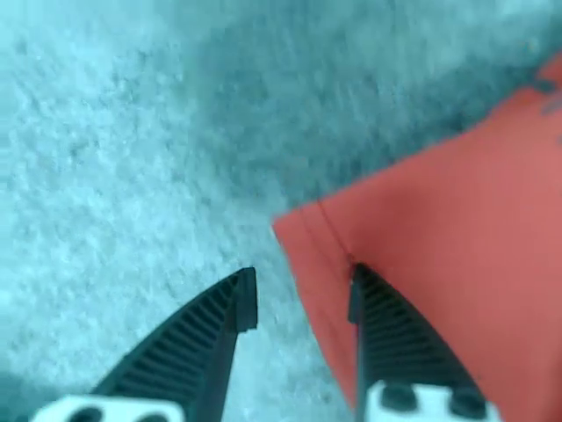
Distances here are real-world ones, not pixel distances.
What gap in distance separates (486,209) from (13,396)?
8.20 inches

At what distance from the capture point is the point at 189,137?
139 millimetres

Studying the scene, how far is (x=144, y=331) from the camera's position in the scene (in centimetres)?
16.3

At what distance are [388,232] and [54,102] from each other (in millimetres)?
121

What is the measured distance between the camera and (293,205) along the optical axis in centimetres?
14.6

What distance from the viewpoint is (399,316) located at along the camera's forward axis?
4.09 inches

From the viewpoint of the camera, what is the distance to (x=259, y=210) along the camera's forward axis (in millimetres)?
147

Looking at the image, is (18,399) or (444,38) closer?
(444,38)

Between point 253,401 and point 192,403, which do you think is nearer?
point 192,403

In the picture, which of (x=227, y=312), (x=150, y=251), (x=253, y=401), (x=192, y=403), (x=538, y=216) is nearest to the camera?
(x=192, y=403)

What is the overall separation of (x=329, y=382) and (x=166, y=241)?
0.09 m

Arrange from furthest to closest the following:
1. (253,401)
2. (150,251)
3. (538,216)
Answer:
(253,401), (150,251), (538,216)

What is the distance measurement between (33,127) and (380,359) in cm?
13.5

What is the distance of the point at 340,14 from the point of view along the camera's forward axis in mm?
126

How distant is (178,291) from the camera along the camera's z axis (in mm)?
157

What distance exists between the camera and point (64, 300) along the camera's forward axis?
159mm

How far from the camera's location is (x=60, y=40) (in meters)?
0.13

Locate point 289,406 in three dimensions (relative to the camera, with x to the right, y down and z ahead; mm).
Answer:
(4, 84, 173)

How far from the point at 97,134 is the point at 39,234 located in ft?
0.15

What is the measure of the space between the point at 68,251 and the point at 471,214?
14.8cm

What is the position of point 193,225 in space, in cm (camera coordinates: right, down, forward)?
(-3.2, 0.5, 14.9)

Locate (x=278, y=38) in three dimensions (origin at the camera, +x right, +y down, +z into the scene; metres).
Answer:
(0.000, -0.056, 0.129)

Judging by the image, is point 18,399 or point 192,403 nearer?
point 192,403
